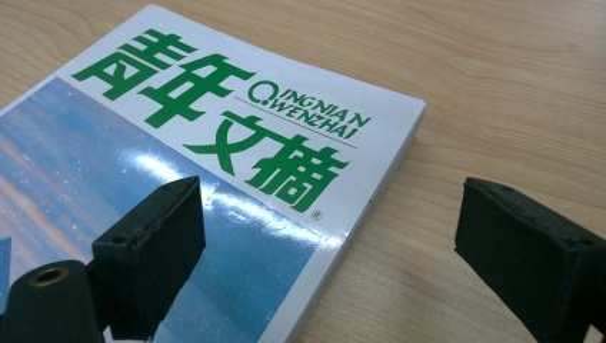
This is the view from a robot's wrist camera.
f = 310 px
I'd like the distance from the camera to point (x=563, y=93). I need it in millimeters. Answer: 163
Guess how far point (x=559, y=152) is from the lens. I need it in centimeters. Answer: 14.6
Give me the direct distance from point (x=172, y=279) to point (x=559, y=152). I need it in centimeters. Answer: 17.3
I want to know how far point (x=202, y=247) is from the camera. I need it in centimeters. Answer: 10.2
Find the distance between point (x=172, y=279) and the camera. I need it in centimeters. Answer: 7.3
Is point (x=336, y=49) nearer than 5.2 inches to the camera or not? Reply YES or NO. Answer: NO.
